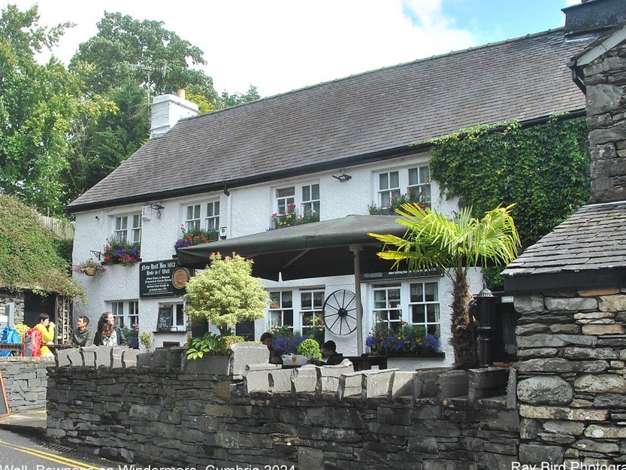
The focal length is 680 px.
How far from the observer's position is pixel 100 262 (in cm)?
2034

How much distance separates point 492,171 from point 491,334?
7156 mm

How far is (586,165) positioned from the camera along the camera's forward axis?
12812mm

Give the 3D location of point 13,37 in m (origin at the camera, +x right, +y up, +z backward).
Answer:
(-14.12, 9.33, -31.87)

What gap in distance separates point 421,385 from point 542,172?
26.9 feet

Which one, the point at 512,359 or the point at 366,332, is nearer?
the point at 512,359

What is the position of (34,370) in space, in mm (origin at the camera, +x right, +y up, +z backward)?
(-5213, -2530, -12632)

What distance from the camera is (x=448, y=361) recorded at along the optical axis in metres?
13.8

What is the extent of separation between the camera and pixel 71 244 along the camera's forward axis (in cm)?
2317

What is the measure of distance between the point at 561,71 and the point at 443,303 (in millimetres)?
5881

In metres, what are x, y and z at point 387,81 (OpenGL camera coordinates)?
(2.09, 4.31, -19.29)

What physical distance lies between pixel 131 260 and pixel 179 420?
39.2 feet

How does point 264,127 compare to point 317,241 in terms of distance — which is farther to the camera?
point 264,127

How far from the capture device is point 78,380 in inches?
379

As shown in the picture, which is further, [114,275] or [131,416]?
[114,275]

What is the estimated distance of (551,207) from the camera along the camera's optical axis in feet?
42.9

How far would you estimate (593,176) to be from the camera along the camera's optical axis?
810cm

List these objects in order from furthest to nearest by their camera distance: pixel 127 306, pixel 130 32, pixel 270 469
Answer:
pixel 130 32 > pixel 127 306 > pixel 270 469

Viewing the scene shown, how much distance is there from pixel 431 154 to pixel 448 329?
3.74 meters

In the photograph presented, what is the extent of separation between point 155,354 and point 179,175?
11.8m

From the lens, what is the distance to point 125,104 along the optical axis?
3232 cm

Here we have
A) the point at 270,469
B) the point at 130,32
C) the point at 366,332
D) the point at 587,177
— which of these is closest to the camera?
the point at 270,469

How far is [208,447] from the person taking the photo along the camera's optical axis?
308 inches
